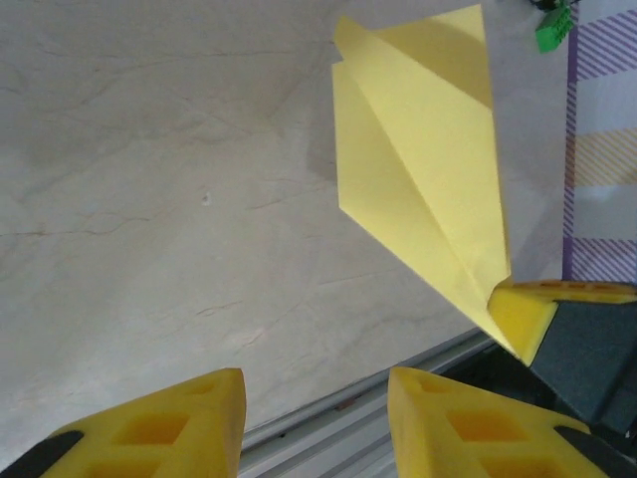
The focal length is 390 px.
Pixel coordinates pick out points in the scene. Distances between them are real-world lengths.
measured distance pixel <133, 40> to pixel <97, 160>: 7.0 cm
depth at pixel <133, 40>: 21.4 cm
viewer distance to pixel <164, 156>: 22.8 cm
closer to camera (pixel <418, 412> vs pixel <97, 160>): Pixel <418, 412>
